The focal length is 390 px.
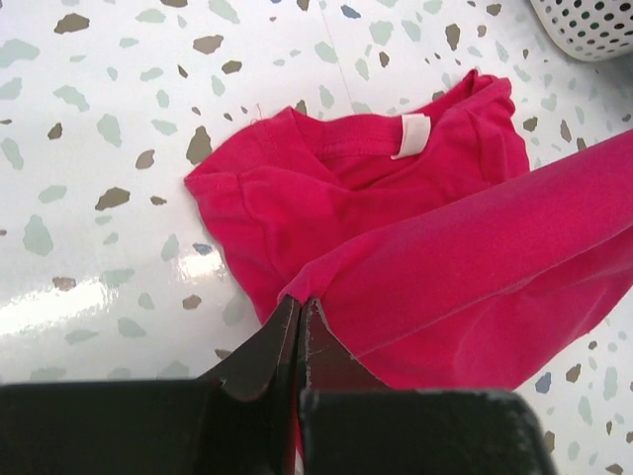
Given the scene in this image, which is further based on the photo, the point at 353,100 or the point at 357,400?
the point at 353,100

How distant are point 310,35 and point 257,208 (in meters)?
0.144

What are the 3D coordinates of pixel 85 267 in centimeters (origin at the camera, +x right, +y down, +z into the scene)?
(-12.9, 1.5, 20.7)

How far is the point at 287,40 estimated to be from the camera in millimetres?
267

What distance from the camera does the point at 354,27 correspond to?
0.286 m

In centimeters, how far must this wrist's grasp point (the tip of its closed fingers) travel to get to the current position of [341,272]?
2.0

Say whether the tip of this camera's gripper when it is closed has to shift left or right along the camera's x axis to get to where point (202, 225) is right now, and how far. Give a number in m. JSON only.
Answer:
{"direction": "left", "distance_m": 0.064}

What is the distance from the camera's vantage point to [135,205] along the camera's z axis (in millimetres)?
220

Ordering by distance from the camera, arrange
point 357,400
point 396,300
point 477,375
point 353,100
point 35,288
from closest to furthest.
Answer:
point 357,400
point 396,300
point 35,288
point 477,375
point 353,100

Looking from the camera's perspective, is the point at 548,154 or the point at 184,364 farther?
the point at 548,154

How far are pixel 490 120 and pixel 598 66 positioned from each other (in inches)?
7.23

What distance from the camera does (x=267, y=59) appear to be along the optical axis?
260 mm

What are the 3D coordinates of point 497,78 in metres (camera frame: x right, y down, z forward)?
(0.139, -0.130, 0.306)

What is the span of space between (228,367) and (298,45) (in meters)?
0.249

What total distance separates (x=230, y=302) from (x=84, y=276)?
7.9cm

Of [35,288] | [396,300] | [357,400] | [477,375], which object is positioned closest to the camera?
[357,400]

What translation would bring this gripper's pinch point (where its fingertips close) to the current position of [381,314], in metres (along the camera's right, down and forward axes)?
(0.031, 0.005, 0.005)

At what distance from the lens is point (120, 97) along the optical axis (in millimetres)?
226

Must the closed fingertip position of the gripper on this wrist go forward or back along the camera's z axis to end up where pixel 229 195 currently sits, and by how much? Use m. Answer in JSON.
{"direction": "forward", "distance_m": 0.067}

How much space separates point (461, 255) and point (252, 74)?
0.184 metres

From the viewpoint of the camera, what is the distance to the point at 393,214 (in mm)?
261

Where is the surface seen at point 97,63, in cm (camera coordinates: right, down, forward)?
(-13.3, -10.4, 22.5)

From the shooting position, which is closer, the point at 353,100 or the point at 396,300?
the point at 396,300

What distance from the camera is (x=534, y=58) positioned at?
0.342 meters

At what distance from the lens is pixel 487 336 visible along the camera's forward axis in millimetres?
233

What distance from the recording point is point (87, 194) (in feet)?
0.698

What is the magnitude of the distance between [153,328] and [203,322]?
27 millimetres
